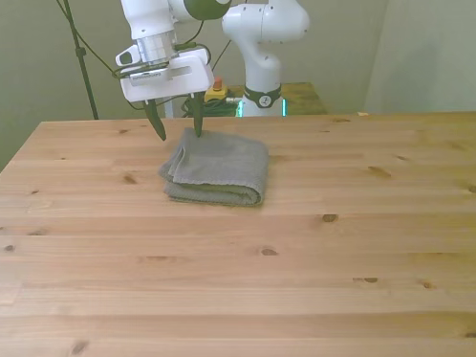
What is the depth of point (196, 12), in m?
0.701
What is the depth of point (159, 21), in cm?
71.2
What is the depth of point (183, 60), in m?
0.733
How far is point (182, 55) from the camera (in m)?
0.733
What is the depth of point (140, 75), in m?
0.782
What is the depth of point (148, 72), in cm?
77.3
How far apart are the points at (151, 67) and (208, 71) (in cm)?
11.4
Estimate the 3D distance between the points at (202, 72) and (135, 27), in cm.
15.2
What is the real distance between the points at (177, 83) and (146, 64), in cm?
7.2
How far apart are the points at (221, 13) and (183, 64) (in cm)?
11.8
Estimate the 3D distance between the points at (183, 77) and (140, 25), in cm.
12.5
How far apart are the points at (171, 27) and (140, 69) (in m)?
0.106
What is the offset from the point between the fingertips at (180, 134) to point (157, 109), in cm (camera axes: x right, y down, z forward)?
-5.0, -5.4, -0.3
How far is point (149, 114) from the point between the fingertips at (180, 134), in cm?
7.9
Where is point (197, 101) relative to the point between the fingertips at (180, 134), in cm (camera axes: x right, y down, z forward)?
3.9, -6.6, -4.6
